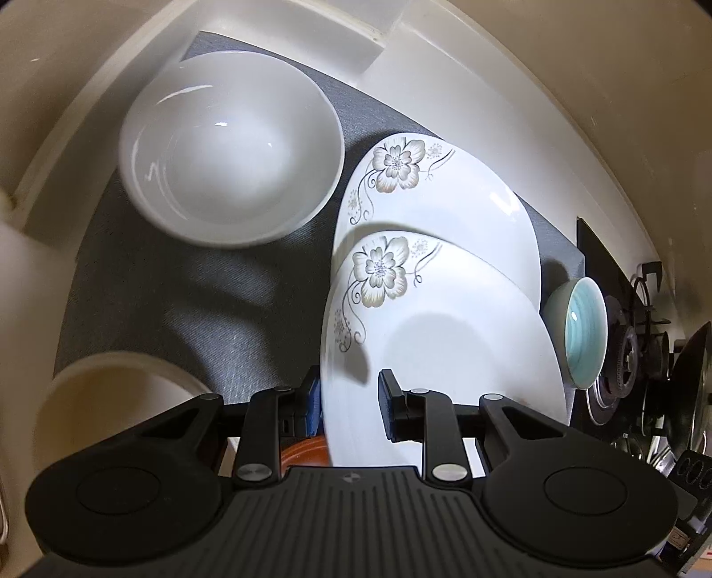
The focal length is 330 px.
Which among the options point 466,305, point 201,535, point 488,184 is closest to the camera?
point 201,535

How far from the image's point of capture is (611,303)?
41.9cm

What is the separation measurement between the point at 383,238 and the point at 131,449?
0.16 meters

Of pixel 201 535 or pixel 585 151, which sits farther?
pixel 585 151

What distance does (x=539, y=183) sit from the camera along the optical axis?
1.152ft

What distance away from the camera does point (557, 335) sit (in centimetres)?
27.8

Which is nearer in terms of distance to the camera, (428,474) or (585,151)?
(428,474)

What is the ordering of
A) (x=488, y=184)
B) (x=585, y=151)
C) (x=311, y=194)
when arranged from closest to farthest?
(x=311, y=194) < (x=488, y=184) < (x=585, y=151)

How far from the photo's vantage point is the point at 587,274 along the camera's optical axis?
39.3cm

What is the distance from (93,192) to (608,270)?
0.65 m

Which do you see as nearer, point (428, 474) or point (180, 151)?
point (428, 474)

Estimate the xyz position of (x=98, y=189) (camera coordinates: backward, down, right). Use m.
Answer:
(-0.149, -0.069, -0.156)

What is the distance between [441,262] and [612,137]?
1.301 feet

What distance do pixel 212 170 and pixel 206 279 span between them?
6.8cm

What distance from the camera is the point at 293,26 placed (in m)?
0.19

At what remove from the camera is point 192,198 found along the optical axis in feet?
0.58

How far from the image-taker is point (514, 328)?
226mm

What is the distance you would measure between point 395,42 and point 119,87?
0.27m

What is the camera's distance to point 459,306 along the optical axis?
20.9 centimetres

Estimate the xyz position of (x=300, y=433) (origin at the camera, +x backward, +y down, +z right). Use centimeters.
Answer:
(-9.6, 4.1, -1.6)

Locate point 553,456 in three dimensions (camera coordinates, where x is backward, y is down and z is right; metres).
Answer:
(-0.061, 0.036, 0.046)

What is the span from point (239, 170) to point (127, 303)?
10.5cm

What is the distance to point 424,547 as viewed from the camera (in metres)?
0.04
